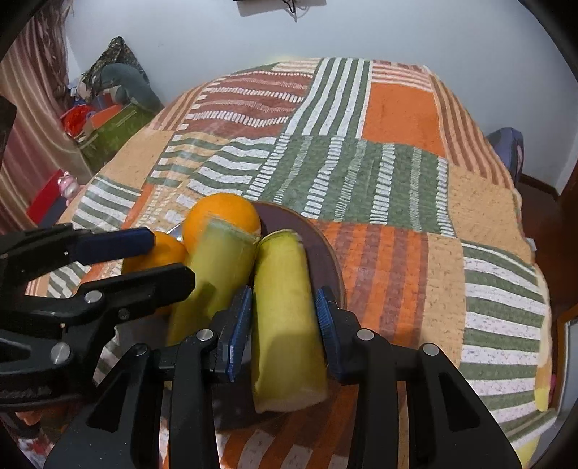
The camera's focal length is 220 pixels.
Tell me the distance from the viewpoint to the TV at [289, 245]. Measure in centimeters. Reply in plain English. I don't see any TV in this image.
